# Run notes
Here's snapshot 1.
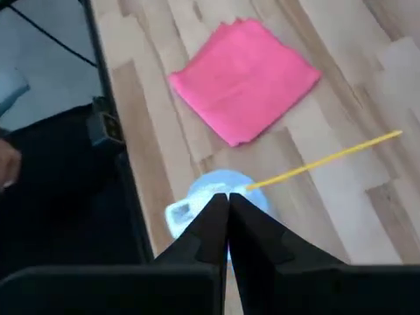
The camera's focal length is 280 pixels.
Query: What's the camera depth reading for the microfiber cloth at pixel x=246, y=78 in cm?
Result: 39.5 centimetres
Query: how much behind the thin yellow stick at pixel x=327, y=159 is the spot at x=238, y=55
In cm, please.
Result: 6.5 centimetres
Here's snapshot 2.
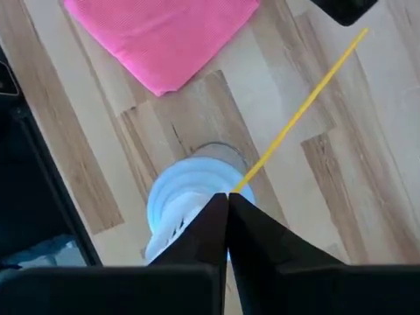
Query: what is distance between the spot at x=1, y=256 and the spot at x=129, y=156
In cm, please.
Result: 44.3 centimetres
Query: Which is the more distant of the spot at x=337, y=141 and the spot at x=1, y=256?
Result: the spot at x=1, y=256
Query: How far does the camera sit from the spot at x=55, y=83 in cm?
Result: 32.2 centimetres
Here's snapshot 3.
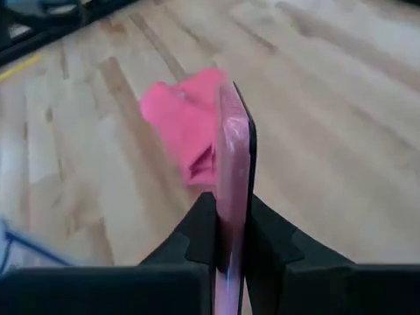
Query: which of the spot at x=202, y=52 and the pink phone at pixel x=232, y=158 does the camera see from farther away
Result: the spot at x=202, y=52
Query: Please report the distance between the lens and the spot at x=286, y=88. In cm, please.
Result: 36.4 centimetres
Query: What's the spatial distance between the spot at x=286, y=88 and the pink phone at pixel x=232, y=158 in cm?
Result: 32.0 centimetres
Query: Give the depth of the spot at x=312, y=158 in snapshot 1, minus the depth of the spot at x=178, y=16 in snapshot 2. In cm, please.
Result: 4.8 centimetres
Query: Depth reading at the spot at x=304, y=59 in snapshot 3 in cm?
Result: 39.0 centimetres
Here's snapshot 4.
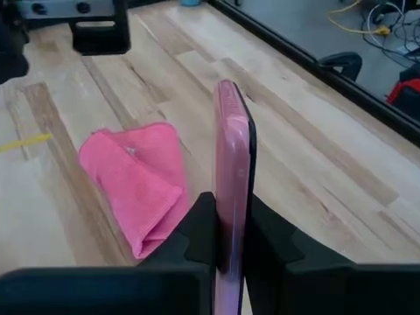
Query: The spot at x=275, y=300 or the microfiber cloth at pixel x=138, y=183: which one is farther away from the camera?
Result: the microfiber cloth at pixel x=138, y=183
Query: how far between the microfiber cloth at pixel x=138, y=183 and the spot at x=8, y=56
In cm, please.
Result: 18.1 centimetres
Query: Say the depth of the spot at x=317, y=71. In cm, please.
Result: 49.6 centimetres
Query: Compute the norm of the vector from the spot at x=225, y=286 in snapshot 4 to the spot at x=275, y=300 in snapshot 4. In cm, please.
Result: 2.2 centimetres
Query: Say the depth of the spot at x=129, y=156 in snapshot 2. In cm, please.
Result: 32.5 centimetres
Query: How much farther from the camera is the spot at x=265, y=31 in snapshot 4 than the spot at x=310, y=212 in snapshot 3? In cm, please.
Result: 30.8 centimetres
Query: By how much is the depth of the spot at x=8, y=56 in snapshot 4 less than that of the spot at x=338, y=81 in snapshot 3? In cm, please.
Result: 22.1 centimetres
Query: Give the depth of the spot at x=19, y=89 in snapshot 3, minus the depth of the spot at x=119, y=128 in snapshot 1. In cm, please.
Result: 10.2 centimetres
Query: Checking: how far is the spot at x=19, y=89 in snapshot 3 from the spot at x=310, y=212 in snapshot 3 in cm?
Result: 56.6 centimetres
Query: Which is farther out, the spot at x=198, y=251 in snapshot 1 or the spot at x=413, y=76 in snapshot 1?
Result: the spot at x=413, y=76 in snapshot 1
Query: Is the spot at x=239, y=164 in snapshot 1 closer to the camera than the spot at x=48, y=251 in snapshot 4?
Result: nope
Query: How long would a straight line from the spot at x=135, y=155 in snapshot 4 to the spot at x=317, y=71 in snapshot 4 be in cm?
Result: 35.6 centimetres
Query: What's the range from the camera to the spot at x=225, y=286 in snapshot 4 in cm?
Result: 8.2 centimetres
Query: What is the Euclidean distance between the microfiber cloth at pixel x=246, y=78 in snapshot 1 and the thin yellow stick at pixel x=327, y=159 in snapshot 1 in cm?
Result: 15.2 centimetres
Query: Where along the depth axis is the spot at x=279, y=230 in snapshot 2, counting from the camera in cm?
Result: 7.4 centimetres
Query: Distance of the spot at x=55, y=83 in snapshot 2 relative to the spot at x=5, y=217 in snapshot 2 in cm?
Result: 35.2 centimetres
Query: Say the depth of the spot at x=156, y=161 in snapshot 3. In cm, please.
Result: 34.1 centimetres
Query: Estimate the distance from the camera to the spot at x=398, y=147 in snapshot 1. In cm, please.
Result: 32.5 centimetres
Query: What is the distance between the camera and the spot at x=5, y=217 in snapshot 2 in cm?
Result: 52.1 centimetres
